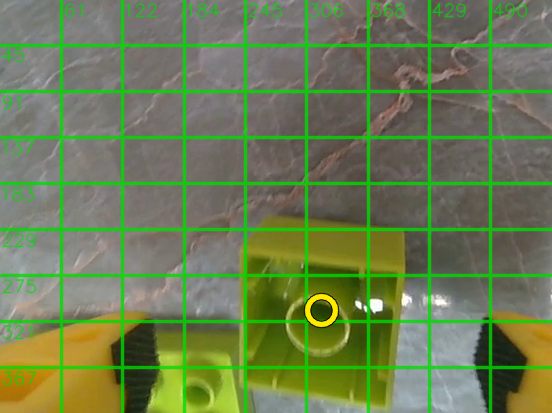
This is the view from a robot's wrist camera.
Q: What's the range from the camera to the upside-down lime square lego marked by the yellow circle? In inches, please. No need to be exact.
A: The distance from the camera to the upside-down lime square lego marked by the yellow circle is 4 inches.
